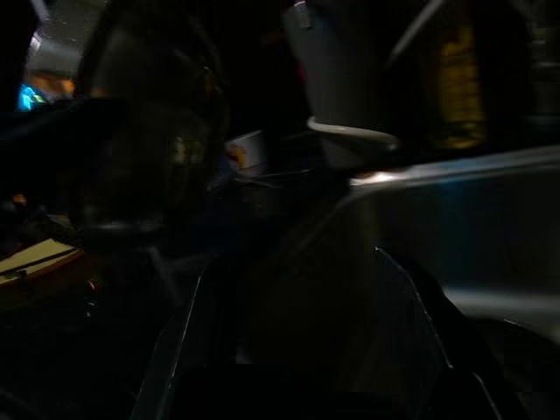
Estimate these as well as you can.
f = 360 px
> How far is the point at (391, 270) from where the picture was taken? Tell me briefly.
About 9.7 centimeters.
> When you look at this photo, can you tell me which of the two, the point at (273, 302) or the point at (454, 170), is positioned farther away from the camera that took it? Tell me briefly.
The point at (454, 170) is the farther one.
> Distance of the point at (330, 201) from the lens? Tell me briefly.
Looks like 49.0 centimeters.
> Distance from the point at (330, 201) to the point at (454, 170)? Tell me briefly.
Estimated: 16.4 centimeters.
